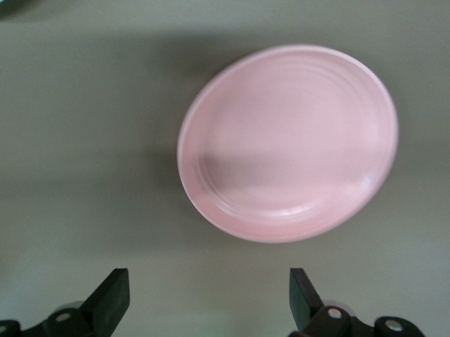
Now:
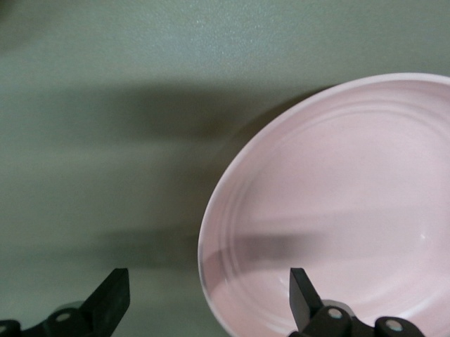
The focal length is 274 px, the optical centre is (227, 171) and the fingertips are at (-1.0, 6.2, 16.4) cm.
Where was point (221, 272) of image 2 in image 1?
[199, 184]
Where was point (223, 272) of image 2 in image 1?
[201, 184]
